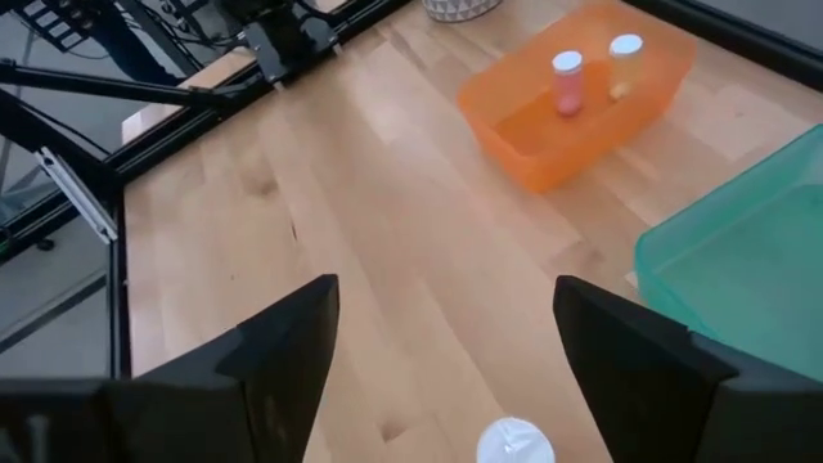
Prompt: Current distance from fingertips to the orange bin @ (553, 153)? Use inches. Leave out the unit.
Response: 11.5

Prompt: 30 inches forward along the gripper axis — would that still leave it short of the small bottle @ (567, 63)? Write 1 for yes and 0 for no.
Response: 0

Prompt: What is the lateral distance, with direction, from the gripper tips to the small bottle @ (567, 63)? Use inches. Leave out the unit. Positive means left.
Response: -5.5

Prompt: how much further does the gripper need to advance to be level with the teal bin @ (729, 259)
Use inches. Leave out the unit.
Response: 7.8

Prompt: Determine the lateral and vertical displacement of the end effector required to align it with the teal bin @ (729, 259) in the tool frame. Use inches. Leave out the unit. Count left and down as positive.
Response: -9.4, 3.1

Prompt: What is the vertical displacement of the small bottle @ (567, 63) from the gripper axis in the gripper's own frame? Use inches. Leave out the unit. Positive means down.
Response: -2.6

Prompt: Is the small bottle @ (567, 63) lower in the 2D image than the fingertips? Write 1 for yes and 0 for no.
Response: 0

